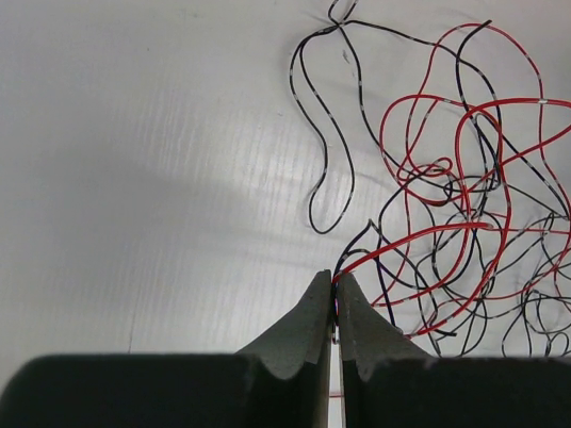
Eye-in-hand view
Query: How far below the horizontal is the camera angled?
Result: 75°
